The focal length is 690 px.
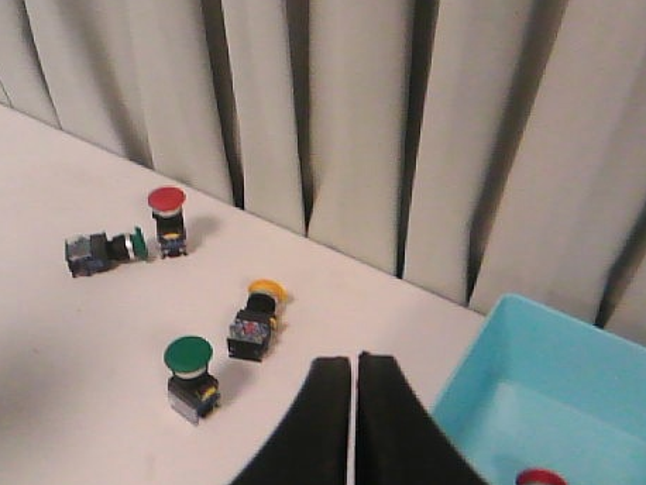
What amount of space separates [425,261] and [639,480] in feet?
0.898

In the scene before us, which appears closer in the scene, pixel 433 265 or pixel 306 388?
pixel 306 388

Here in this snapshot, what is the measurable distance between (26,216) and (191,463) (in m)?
0.389

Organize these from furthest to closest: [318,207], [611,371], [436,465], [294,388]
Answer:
1. [318,207]
2. [294,388]
3. [611,371]
4. [436,465]

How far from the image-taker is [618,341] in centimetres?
55.4

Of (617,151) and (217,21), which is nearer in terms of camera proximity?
(617,151)

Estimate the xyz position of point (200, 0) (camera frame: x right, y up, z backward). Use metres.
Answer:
(-0.119, 0.237, -0.687)

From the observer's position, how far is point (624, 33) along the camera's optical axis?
1.469 feet

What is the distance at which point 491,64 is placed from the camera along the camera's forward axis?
52.9 centimetres

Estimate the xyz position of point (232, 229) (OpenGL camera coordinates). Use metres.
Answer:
(-0.105, 0.015, -0.805)

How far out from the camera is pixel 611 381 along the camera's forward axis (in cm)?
58.2

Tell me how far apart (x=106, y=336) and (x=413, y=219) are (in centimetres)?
31.8

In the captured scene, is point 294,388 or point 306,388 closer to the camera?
point 306,388

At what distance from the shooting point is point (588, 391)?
1.962 feet

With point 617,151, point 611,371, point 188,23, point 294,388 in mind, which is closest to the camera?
point 617,151

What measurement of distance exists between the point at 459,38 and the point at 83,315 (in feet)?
1.466

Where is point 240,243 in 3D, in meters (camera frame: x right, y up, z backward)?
(-0.093, -0.001, -0.789)

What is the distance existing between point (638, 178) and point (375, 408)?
49.3cm

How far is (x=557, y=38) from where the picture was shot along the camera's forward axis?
0.490 meters

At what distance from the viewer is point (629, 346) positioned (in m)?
0.552

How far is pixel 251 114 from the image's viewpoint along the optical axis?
0.709 meters

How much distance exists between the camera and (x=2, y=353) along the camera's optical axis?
0.667 metres

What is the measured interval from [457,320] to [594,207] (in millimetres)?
205
